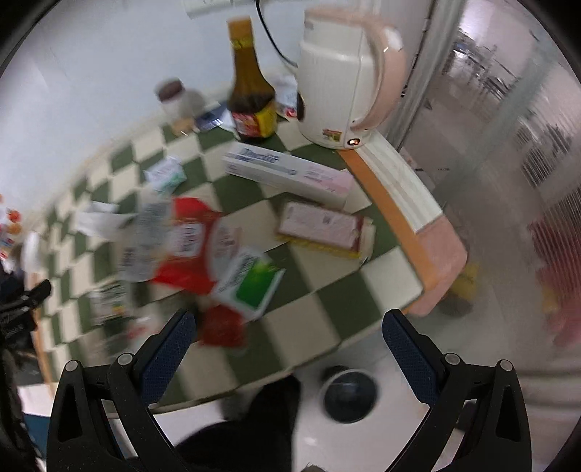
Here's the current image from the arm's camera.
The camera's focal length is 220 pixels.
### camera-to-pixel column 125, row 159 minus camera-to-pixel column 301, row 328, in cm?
Pixel column 125, row 159 sits 10.3 cm further back.

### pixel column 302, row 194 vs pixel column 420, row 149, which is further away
Farther: pixel column 420, row 149

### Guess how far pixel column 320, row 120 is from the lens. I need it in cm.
It's about 31.7 cm away.

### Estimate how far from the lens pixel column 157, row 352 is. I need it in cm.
Approximately 7.2 cm.

